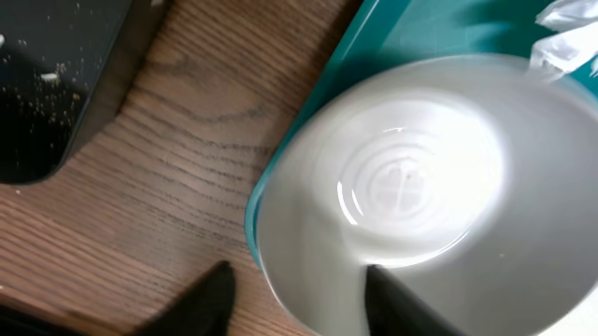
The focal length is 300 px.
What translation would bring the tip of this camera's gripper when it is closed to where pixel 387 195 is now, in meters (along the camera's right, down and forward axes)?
(0.037, -0.023, 0.031)

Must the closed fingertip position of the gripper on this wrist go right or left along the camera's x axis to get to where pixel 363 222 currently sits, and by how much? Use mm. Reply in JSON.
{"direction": "right", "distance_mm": 28}

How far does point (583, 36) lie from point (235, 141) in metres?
0.132

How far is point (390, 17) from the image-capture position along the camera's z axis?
115mm

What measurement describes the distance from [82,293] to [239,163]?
0.459 feet

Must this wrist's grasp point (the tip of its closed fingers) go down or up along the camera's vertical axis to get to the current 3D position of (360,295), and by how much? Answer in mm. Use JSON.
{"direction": "down", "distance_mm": 20}

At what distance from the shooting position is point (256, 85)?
5.26 inches

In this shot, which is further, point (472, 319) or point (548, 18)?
point (472, 319)

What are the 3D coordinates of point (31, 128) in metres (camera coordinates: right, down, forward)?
(-0.118, -0.018, 0.132)

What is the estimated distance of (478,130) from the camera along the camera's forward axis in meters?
0.113

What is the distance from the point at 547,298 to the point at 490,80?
8.1 cm

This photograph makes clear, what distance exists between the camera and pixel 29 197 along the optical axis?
161mm

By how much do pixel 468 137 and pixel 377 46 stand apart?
0.164 ft

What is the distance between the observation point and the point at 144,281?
0.601 ft

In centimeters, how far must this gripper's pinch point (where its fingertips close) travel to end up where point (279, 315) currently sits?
11.4

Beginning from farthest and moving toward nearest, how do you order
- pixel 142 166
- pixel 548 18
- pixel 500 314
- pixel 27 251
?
pixel 27 251
pixel 142 166
pixel 500 314
pixel 548 18

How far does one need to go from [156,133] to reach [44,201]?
0.080 m

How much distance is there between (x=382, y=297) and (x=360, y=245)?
5.9 centimetres

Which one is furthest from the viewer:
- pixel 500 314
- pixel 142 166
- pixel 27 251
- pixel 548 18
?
pixel 27 251

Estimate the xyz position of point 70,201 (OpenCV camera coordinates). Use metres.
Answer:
(-0.123, 0.017, 0.161)

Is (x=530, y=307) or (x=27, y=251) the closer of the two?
(x=530, y=307)

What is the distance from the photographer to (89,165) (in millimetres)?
152

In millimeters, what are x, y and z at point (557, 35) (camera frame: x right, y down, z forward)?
(81, -42, 95)

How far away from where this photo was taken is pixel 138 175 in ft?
0.504

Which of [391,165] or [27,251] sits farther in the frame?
[27,251]

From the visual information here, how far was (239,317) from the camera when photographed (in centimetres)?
19.4

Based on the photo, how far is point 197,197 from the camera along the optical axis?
0.519 ft
